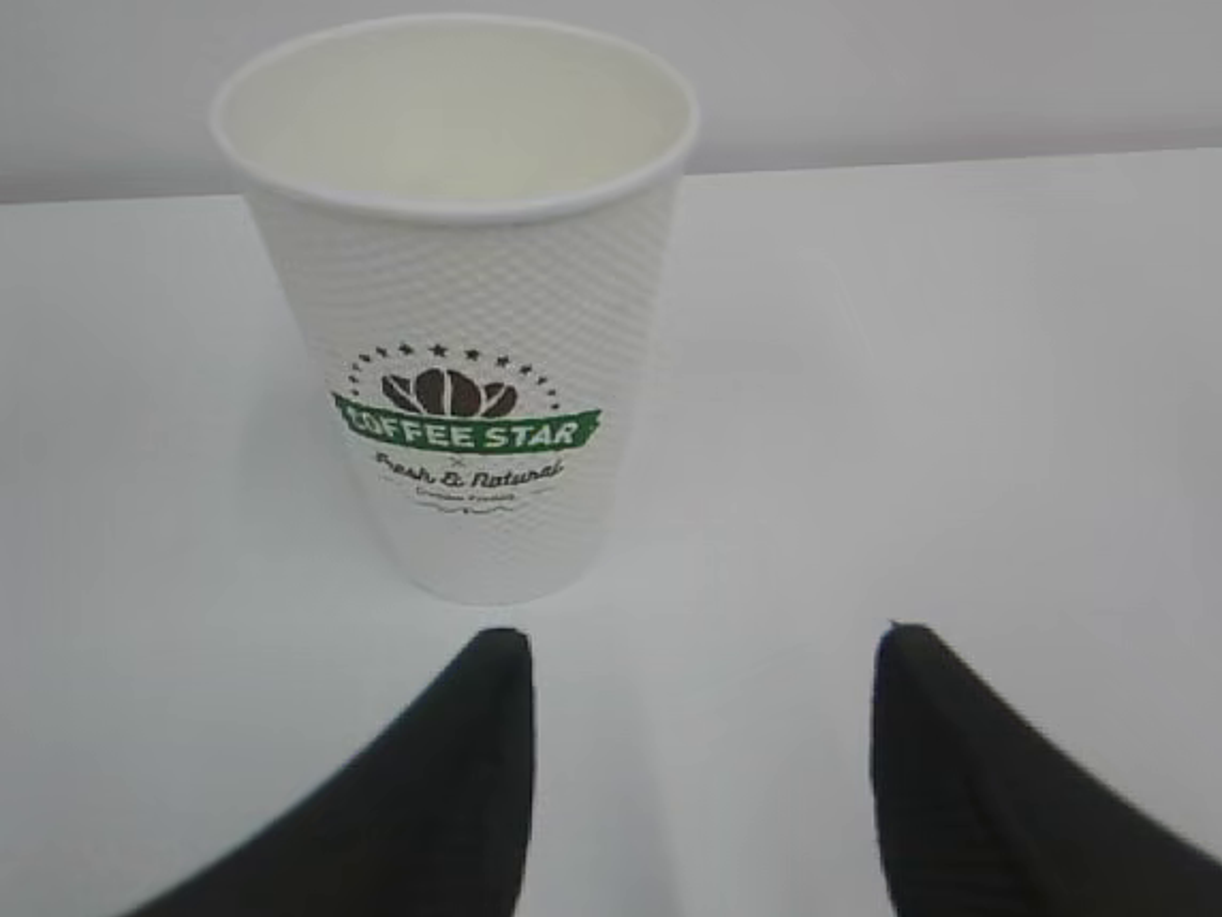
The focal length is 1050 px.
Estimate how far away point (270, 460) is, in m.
0.290
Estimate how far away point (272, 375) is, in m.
0.318
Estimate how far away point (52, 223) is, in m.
0.375
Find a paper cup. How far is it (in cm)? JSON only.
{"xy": [466, 304], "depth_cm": 18.6}
